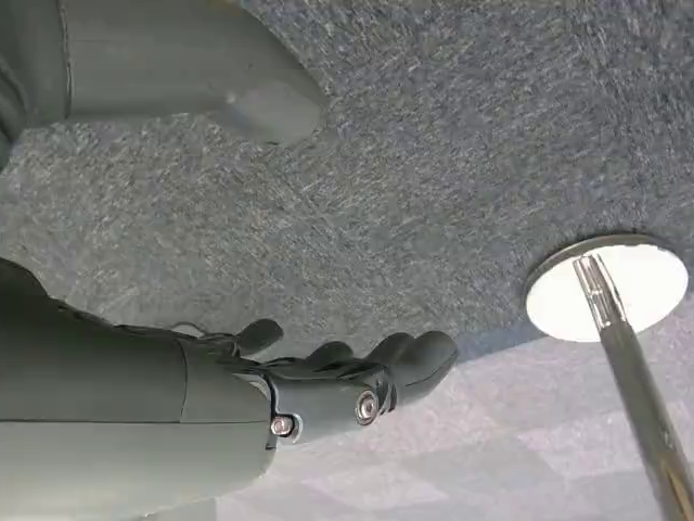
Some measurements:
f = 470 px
Operator: What's the distance between pixel 166,271 and the metal pole at 628,347?
A: 974.5 centimetres
B: 452.4 centimetres
C: 210.1 centimetres
D: 97.5 centimetres
Robot: D: 97.5 centimetres
Operator: What's the distance between pixel 532,318 and pixel 373,180?
A: 15.4 centimetres
B: 93.0 centimetres
C: 28.0 centimetres
D: 51.0 centimetres
Robot: D: 51.0 centimetres
Operator: What's the distance between pixel 359,334 and pixel 651,88?
A: 78.7 centimetres
B: 213.7 centimetres
C: 129.7 centimetres
Robot: A: 78.7 centimetres
Operator: What's the distance between pixel 373,59 and pixel 650,71?
A: 41.9 centimetres
B: 86.6 centimetres
C: 178.9 centimetres
D: 369.6 centimetres
Robot: A: 41.9 centimetres
